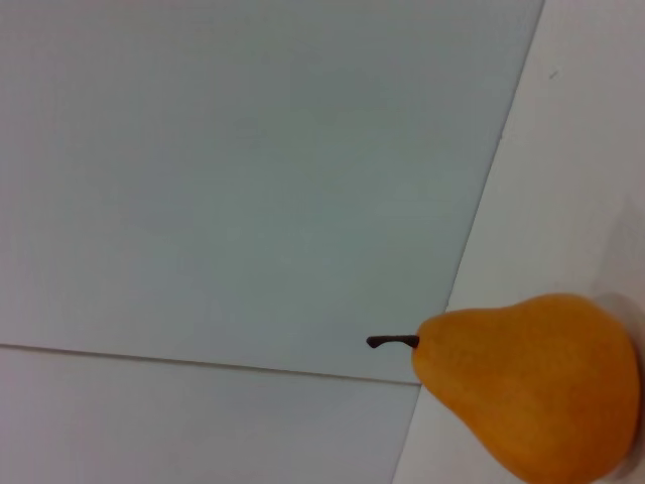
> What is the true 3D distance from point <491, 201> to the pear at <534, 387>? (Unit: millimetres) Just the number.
202
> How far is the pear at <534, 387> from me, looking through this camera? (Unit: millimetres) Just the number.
228
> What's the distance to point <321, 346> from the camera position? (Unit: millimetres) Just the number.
474
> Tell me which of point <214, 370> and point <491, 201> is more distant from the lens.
point <214, 370>
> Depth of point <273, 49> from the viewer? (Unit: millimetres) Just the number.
367
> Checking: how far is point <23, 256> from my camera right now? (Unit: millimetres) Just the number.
413
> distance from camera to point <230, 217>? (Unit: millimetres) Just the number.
415
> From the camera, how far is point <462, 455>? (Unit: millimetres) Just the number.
416
